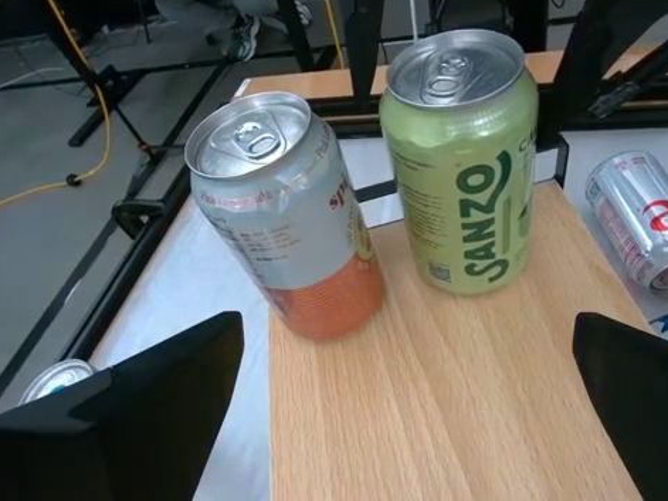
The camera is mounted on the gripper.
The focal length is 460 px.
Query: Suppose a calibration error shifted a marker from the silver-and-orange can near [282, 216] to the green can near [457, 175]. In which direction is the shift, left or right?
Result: right
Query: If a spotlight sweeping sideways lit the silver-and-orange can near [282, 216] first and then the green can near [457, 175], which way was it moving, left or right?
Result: right
